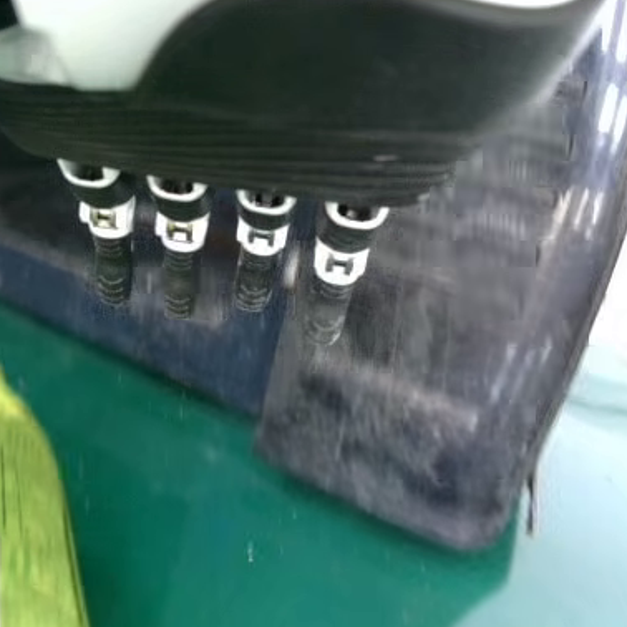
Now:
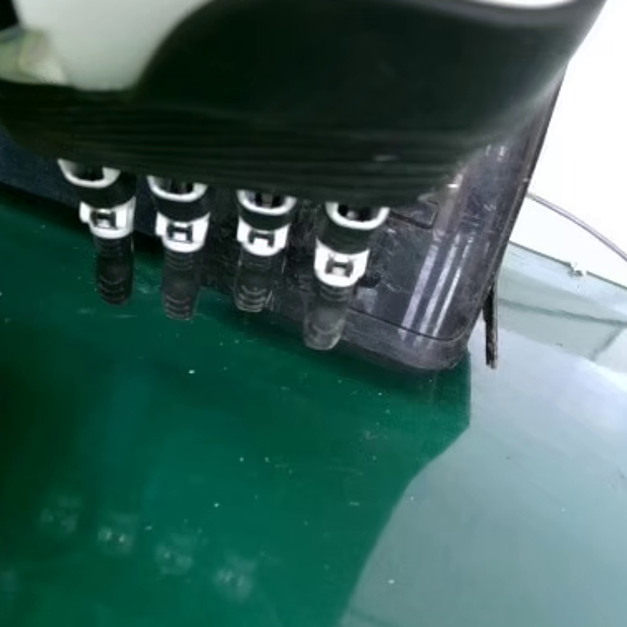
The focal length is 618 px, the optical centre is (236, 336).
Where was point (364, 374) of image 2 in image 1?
[411, 549]
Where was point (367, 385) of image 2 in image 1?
[412, 562]
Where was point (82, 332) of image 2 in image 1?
[156, 519]
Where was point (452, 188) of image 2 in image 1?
[493, 397]
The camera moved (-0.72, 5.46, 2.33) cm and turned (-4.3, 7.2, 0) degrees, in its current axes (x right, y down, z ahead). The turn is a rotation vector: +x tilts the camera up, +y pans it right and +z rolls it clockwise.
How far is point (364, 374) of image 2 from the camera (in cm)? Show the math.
In image 1: (411, 549)
Lens distortion: too large to triangulate
Depth ~ 22.9 cm
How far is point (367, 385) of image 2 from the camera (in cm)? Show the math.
In image 1: (412, 562)
Lens distortion: too large to triangulate
Depth ~ 22.2 cm
